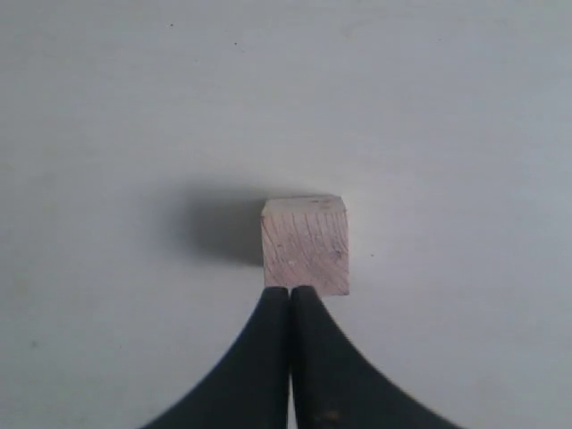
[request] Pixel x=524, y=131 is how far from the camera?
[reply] About 224 millimetres
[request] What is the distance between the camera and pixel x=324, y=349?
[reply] About 84 millimetres
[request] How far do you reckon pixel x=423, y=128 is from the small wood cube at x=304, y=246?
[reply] About 89 millimetres
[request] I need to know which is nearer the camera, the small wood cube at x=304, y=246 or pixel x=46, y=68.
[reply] The small wood cube at x=304, y=246
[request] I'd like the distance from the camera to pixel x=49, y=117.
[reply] About 232 millimetres
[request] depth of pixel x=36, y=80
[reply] About 229 millimetres
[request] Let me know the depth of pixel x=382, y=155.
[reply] About 229 millimetres
